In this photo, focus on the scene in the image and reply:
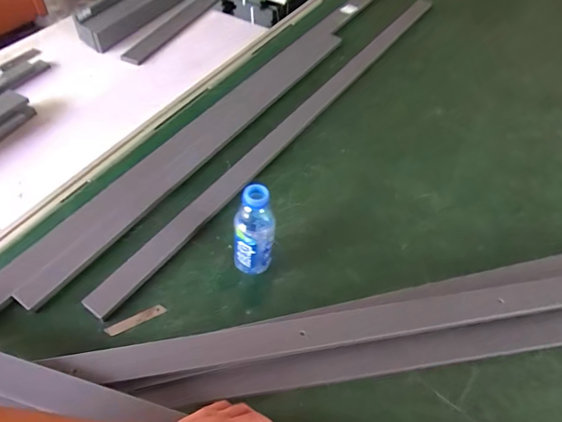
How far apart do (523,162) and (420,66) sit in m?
0.459

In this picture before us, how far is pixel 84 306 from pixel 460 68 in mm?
1318

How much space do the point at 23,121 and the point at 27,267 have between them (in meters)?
0.621

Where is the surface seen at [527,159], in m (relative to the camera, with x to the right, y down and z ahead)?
(0.631, -0.133, 1.033)

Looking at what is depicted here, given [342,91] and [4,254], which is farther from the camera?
[342,91]

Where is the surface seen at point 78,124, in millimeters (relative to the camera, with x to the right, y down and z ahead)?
(-670, -287, 1230)

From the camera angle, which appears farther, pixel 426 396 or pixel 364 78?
pixel 364 78

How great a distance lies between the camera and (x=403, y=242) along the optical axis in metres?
0.821

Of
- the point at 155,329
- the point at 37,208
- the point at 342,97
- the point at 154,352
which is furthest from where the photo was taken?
the point at 342,97

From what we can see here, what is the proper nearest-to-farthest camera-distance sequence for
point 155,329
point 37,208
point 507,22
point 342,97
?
1. point 155,329
2. point 37,208
3. point 342,97
4. point 507,22

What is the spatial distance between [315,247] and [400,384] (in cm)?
28.9

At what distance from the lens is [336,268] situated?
768mm

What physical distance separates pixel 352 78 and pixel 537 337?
832 millimetres

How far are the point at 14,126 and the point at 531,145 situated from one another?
1443 millimetres

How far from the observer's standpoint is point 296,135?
1008 millimetres

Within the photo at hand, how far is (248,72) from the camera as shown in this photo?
1.162 meters

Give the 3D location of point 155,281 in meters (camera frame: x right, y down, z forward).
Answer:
(-0.239, 0.134, 0.718)

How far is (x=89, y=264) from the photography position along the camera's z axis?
71.0 centimetres

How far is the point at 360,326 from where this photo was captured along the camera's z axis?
0.638 metres

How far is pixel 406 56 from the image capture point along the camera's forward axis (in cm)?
131.9

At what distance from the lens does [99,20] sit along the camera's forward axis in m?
1.496

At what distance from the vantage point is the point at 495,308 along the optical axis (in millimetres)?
678
